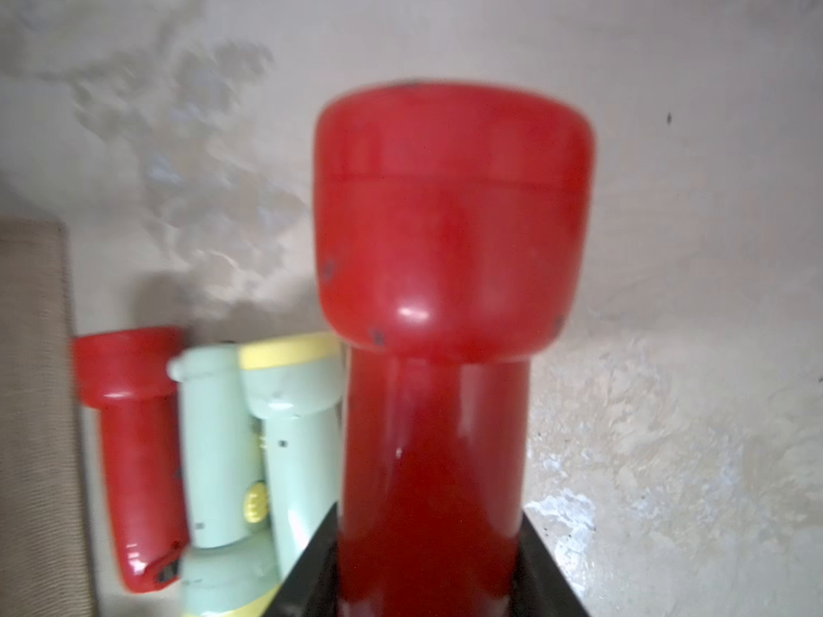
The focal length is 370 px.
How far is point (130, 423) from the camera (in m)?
0.18
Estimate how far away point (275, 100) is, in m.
0.21
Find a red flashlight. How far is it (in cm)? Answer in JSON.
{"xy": [125, 384], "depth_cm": 17.1}
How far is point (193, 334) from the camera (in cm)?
21.0
